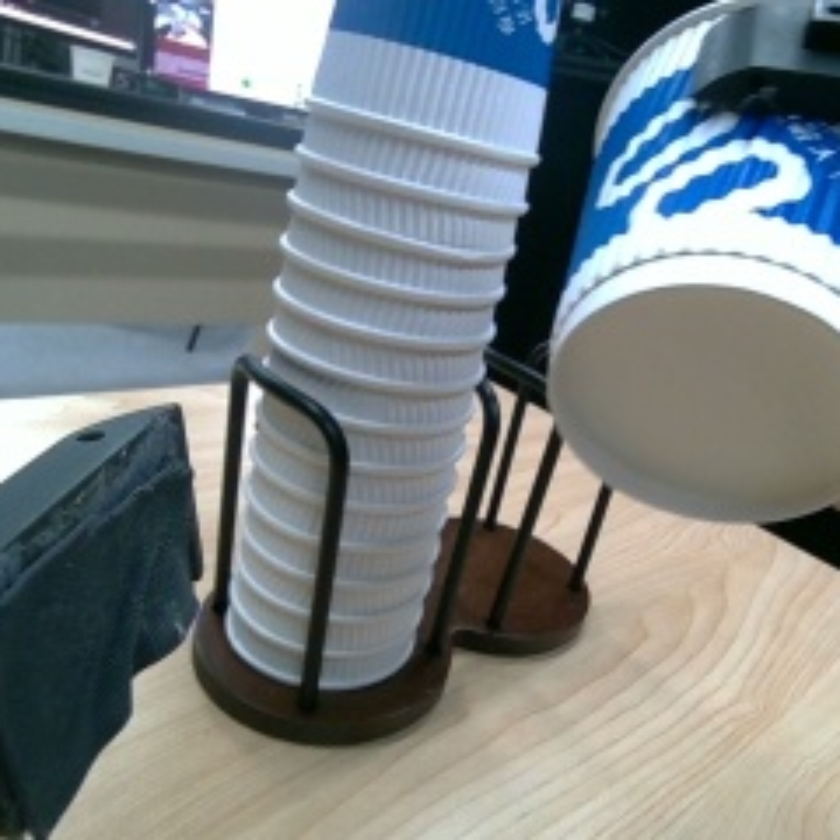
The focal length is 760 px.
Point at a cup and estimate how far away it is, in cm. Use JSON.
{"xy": [736, 302], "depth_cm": 10.9}
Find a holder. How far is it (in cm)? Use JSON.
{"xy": [505, 600], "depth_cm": 34.9}
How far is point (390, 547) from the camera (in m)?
0.272
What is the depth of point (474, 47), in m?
0.215
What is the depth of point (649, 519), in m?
0.529
